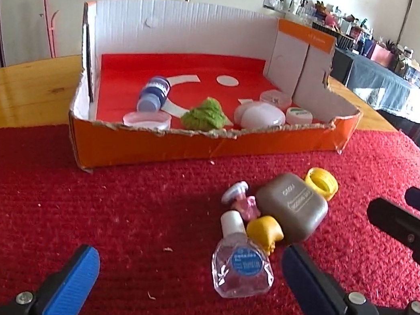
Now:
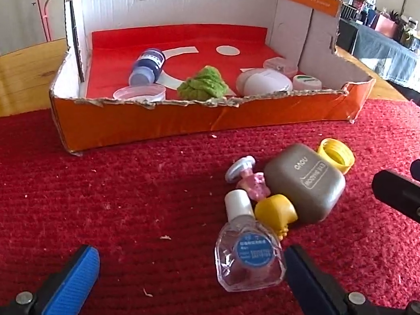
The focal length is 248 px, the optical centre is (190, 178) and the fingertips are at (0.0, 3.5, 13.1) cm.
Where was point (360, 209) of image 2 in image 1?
[342, 231]
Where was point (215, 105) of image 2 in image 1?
[216, 136]
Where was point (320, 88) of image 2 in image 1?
[310, 121]
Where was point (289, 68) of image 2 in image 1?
[283, 101]
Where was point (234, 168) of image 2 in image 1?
[229, 192]
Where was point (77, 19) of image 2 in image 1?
[91, 41]
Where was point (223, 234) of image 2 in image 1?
[219, 248]
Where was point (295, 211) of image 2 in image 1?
[281, 231]
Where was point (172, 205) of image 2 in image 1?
[174, 222]
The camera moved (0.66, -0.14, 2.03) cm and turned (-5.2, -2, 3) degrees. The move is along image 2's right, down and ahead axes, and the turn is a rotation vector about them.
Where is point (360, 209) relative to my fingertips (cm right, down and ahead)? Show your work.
Same point in image 1: (342, 231)
Lens distortion: too large to triangulate
Estimated depth ~ 14.6 cm
Right of the camera ~ 12.2 cm
Down from the camera ~ 2.2 cm
From the fingertips = (right, down, depth) - fingertips = (12.2, 2.2, 14.6) - (0.0, 3.5, 13.1) = (12.2, -1.3, 1.5) cm
Between the fingers? no
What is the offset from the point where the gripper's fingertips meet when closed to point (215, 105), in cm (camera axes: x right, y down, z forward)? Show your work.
Same point in image 1: (216, 136)
Lens distortion: small
Without the rotation = (216, 136) rotated by (5.2, 2, -3) degrees = (223, 111)
Parallax in x = 223 - 215 = 8 px, too small to triangulate
Estimated depth ~ 13.7 cm
Right of the camera ~ 1.4 cm
Down from the camera ~ -4.2 cm
From the fingertips = (right, down, depth) - fingertips = (1.4, -4.2, 13.7) - (0.0, 3.5, 13.1) = (1.4, -7.7, 0.6) cm
Between the fingers? no
